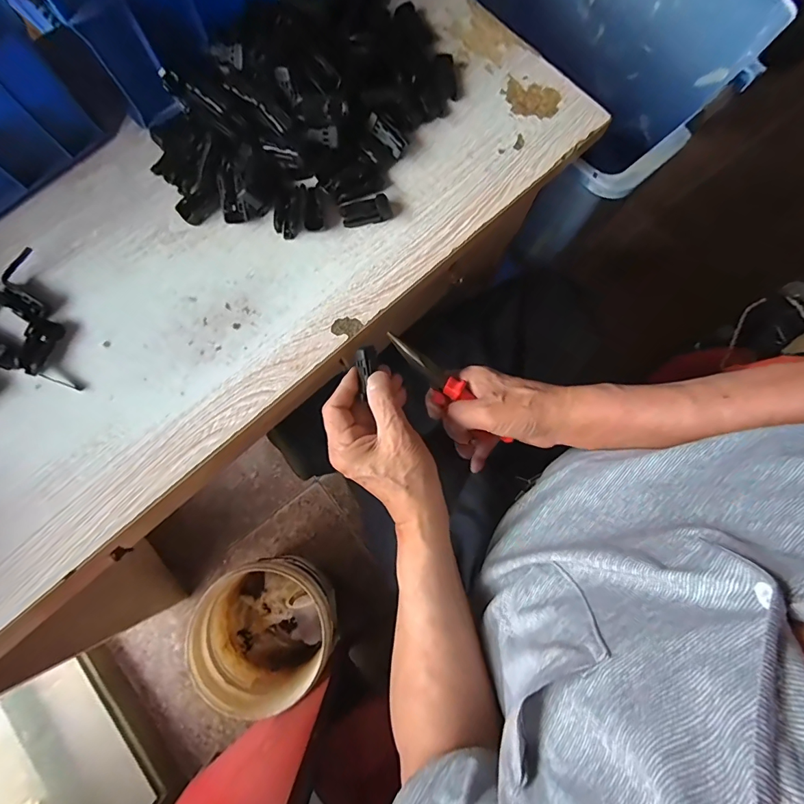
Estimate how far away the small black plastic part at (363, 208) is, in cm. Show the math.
Endpoints: (341, 217), (391, 204)
Actual size ≈ 4.8 cm
Size in the image = √((391 - 341)² + (217 - 204)²) = 52 px
Focal length ≈ 420 px
Depth = focal length · actual size / size in the image = 420 · 4.8 / 52 = 38.8 cm
